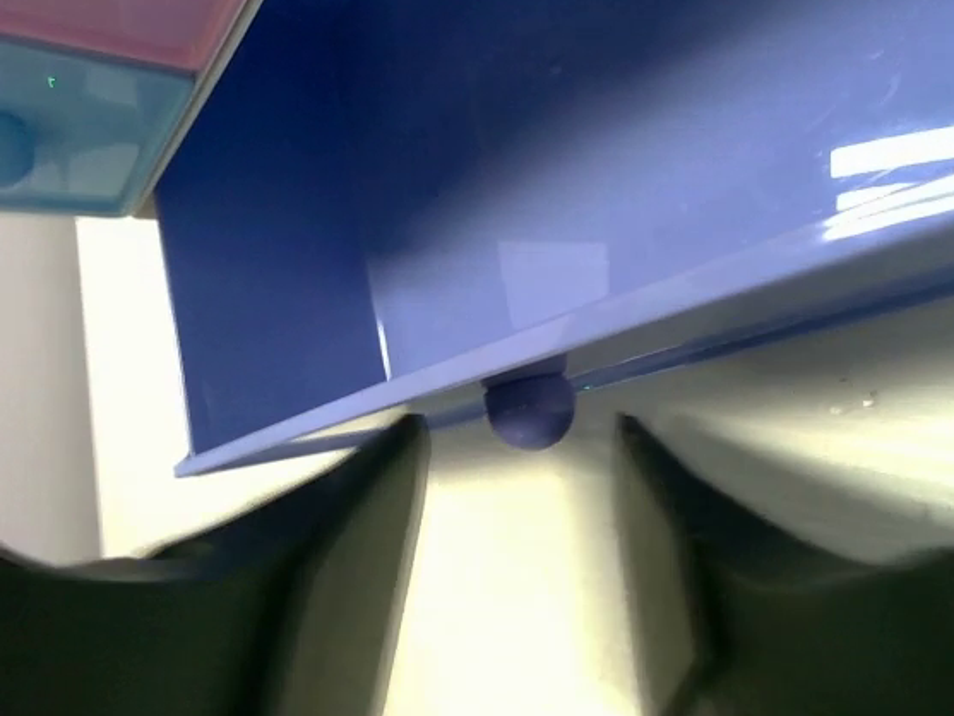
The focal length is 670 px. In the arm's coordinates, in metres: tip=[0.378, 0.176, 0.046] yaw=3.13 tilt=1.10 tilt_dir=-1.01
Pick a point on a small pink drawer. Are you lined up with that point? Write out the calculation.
Small pink drawer: at (158, 0)
Spot straight below the gripper: (520, 432)
Error right in the image ≈ -0.028 m
Error up in the image ≈ 0.083 m
Image right, in the arm's axes = (cos(yaw), sin(yaw)) = (cos(3.13), sin(3.13)) = (-1.000, 0.012)
Image up, in the arm's axes = (-sin(yaw), cos(yaw)) = (-0.012, -1.000)
Move = error right · image right + error up · image up = -0.028 · (-1.000, 0.012) + 0.083 · (-0.012, -1.000) = (0.027, -0.083) m
Goal = tip + move = (0.378, 0.176) + (0.027, -0.083) = (0.405, 0.093) m
Length of the move = √(0.027² + (-0.083)²) = 0.087 m
Lined up (within 0.02 m)? 0.087 ≥ 0.02, so no
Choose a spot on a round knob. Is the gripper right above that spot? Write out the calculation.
Round knob: at (17, 141)
Spot straight below the gripper: (520, 432)
Error right in the image ≈ -0.081 m
Error up in the image ≈ 0.065 m
Image right, in the arm's axes = (cos(yaw), sin(yaw)) = (cos(3.13), sin(3.13)) = (-1.000, 0.012)
Image up, in the arm's axes = (-sin(yaw), cos(yaw)) = (-0.012, -1.000)
Move = error right · image right + error up · image up = -0.081 · (-1.000, 0.012) + 0.065 · (-0.012, -1.000) = (0.080, -0.066) m
Goal = tip + move = (0.378, 0.176) + (0.080, -0.066) = (0.458, 0.110) m
Length of the move = √(0.080² + (-0.066)²) = 0.104 m
Lined up (within 0.02 m)? 0.104 ≥ 0.02, so no
